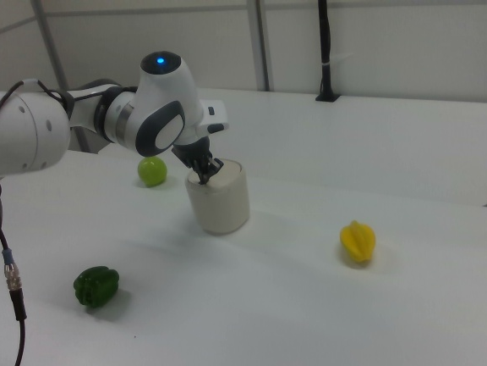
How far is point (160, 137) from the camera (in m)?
0.88
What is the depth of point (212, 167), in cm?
108.7
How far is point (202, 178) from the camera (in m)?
1.15
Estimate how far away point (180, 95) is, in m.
0.90
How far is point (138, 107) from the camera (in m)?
0.86
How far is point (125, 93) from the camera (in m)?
0.89
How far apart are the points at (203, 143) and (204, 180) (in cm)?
14.8
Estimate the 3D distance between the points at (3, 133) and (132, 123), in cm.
26.1
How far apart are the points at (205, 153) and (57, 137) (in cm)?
40.7
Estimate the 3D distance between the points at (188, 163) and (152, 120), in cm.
26.1
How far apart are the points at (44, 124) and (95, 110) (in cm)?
23.1
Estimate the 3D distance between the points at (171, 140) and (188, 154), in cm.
13.3
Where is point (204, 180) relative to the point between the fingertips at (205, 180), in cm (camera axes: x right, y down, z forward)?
0.0, 0.3, -1.5
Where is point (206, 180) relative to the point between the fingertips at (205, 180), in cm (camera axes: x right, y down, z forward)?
0.6, 0.3, -1.9
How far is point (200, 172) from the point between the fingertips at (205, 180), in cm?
5.5
